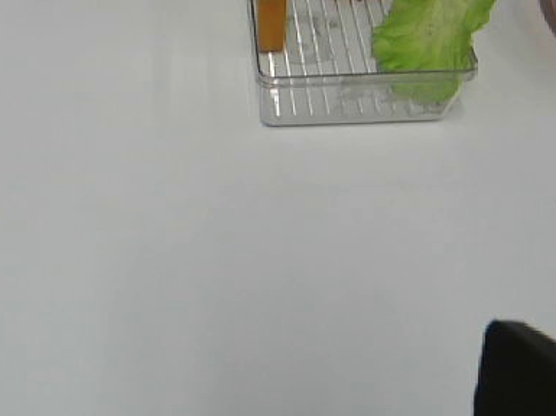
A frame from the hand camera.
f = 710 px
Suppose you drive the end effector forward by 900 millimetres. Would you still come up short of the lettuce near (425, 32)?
No
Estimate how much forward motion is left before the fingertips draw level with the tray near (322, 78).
Approx. 12.5 inches
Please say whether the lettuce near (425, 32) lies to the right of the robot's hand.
Yes
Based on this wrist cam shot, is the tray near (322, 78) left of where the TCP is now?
No
